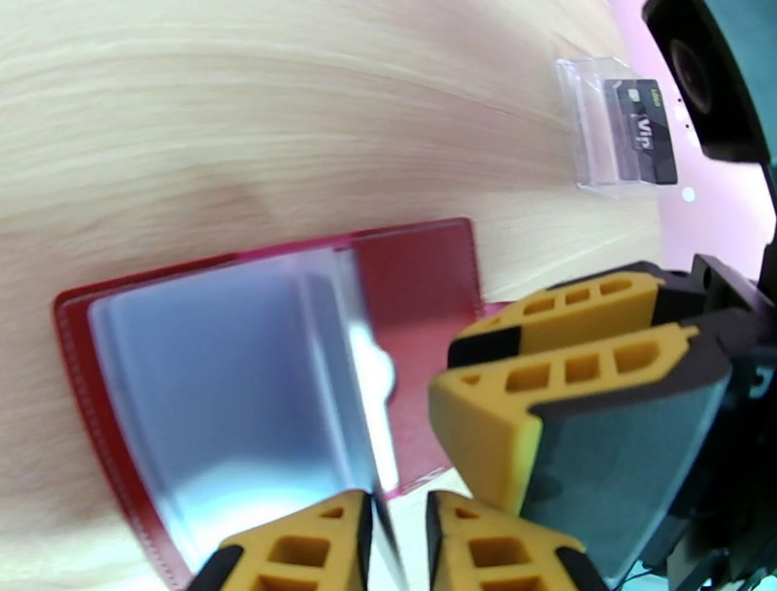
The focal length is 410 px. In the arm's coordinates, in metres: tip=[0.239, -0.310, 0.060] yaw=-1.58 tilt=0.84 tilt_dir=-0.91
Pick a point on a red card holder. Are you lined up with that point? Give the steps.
Red card holder: pixel (419, 282)
Spot straight below the gripper: (307, 452)
Gap right in the image ≈ 0.049 m
Gap up in the image ≈ 0.056 m
Image right, in the arm's axes = (cos(yaw), sin(yaw)) = (cos(-1.58), sin(-1.58)) = (-0.009, -1.000)
Image up, in the arm's axes = (-sin(yaw), cos(yaw)) = (1.000, -0.009)
Move = gap right · image right + gap up · image up = 0.049 · (-0.009, -1.000) + 0.056 · (1.000, -0.009) = (0.056, -0.050) m
Target = tip + move = (0.239, -0.310) + (0.056, -0.050) = (0.295, -0.360) m
Length of the move = √(0.056² + (-0.050)²) = 0.075 m
Lined up (within 0.02 m)? 0.075 ≥ 0.02, so no
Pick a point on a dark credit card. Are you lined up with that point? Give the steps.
Dark credit card: pixel (635, 103)
Spot straight below the gripper: (307, 452)
Gap right in the image ≈ 0.251 m
Gap up in the image ≈ 0.210 m
Image right, in the arm's axes = (cos(yaw), sin(yaw)) = (cos(-1.58), sin(-1.58)) = (-0.009, -1.000)
Image up, in the arm's axes = (-sin(yaw), cos(yaw)) = (1.000, -0.009)
Move = gap right · image right + gap up · image up = 0.251 · (-0.009, -1.000) + 0.210 · (1.000, -0.009) = (0.208, -0.253) m
Target = tip + move = (0.239, -0.310) + (0.208, -0.253) = (0.447, -0.563) m
Length of the move = √(0.208² + (-0.253)²) = 0.328 m
Lined up (within 0.02 m)? 0.328 ≥ 0.02, so no
